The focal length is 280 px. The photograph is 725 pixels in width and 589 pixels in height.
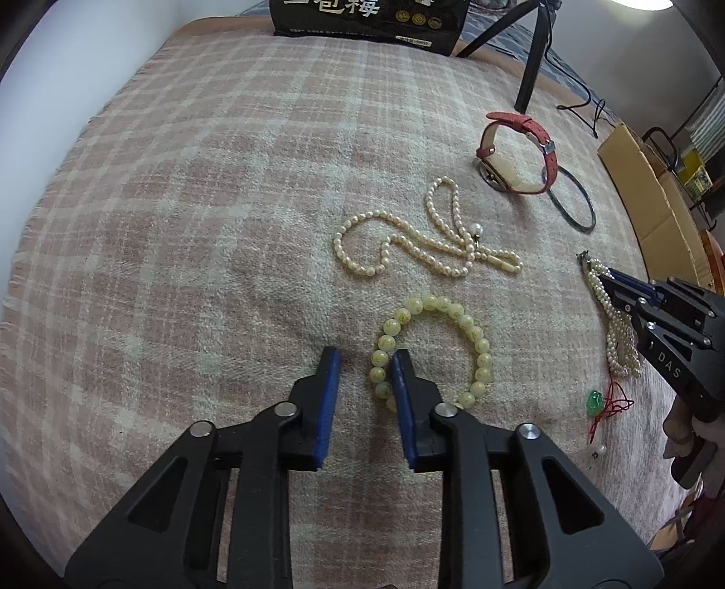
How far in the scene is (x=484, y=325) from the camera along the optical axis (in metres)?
0.134

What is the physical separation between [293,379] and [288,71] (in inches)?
9.83

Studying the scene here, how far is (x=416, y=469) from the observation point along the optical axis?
2.45 inches

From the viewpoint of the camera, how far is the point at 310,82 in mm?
187

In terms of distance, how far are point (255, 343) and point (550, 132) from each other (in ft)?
1.127

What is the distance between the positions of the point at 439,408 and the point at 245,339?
86 mm

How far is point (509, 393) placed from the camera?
123mm

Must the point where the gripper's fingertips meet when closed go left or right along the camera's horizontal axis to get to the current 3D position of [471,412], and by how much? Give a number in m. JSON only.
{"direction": "right", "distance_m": 0.052}

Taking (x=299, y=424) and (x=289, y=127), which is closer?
(x=299, y=424)

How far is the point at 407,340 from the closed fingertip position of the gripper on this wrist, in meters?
0.023

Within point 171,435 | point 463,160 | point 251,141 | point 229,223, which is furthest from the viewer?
point 463,160

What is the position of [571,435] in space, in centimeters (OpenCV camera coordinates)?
(12.7, 9.1, 11.7)

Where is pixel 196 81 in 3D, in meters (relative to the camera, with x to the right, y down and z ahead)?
(-0.160, -0.196, 0.178)

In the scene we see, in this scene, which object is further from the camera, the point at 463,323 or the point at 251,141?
the point at 251,141

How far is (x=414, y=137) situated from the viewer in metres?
0.175

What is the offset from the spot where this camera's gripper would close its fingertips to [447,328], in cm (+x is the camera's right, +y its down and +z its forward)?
(4.1, -1.4, 0.0)

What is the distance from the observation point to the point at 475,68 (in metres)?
0.257

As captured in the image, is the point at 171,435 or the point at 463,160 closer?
the point at 171,435

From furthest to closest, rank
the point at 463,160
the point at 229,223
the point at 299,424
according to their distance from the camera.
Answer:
the point at 463,160
the point at 229,223
the point at 299,424

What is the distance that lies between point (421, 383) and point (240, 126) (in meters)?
0.191

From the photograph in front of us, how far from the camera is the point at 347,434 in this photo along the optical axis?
0.353 ft

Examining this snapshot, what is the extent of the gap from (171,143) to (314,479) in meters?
0.224

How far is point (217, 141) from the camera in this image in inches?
5.91

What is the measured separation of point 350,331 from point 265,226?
0.067 metres

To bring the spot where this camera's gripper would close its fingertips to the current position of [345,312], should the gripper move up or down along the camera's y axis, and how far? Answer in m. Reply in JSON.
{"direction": "up", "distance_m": 0.023}

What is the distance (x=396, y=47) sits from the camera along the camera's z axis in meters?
0.242

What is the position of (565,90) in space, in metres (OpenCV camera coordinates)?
(0.380, -0.367, 0.320)
